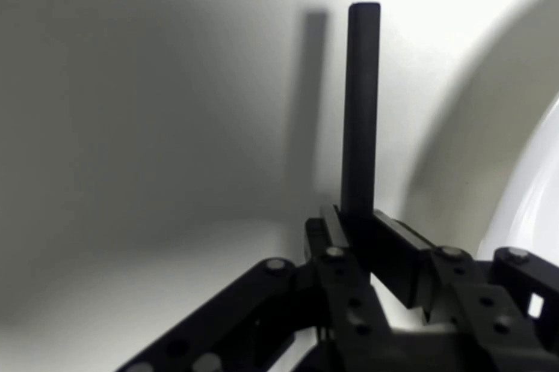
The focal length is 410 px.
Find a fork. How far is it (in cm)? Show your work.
Position in the image: (360, 109)
Edge pixels: (356, 215), (365, 2)
Apparent span = sqrt((365 - 356)^2 + (215 - 2)^2) = 213 px
True span: about 7.4 cm
Depth = focal length * true span / apparent span = 410 * 7.4 / 213 = 14.2 cm
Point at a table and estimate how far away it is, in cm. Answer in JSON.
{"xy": [4, 354], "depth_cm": 19.4}
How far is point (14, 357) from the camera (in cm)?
19.5
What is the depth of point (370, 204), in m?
0.154
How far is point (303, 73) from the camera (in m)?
0.161
